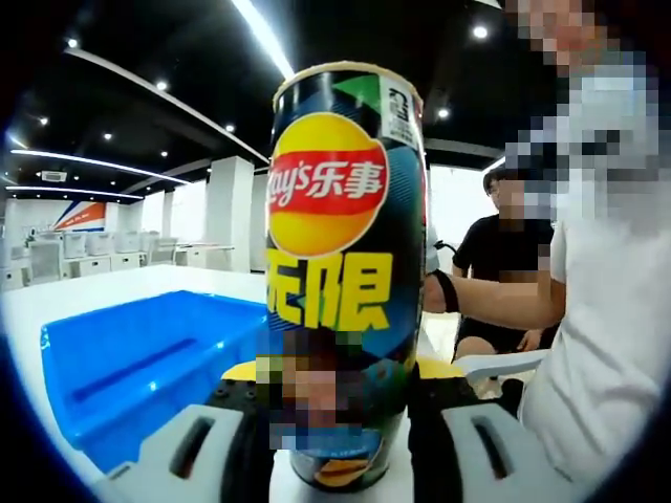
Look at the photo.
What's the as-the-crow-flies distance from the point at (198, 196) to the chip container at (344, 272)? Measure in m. About 5.88 m.
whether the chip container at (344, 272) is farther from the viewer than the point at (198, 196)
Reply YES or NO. NO.
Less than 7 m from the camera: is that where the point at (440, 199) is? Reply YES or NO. YES.
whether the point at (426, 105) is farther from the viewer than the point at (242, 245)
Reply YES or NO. NO.
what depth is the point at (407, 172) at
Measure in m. About 0.07 m.
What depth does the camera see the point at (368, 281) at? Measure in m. About 0.06 m.
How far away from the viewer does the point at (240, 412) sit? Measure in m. About 0.06 m.
